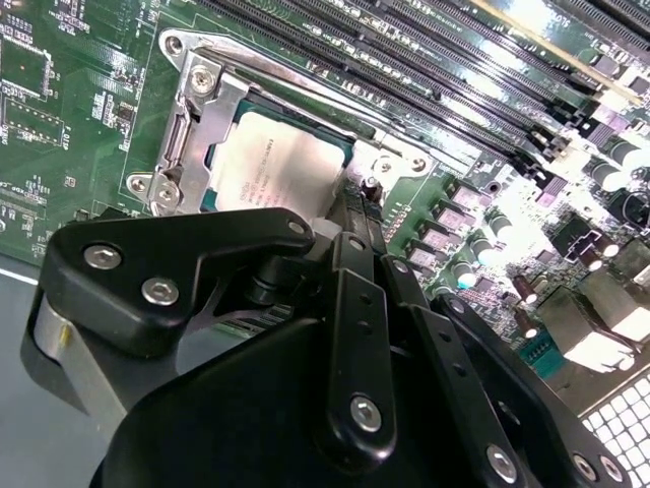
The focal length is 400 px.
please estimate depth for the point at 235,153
Close to 14.3 cm.

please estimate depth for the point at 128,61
Close to 13.4 cm.

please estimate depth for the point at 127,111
Close to 14.3 cm.

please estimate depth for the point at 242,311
Close to 10.8 cm.

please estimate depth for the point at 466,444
Close to 6.5 cm.

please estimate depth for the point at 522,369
Close to 9.9 cm.

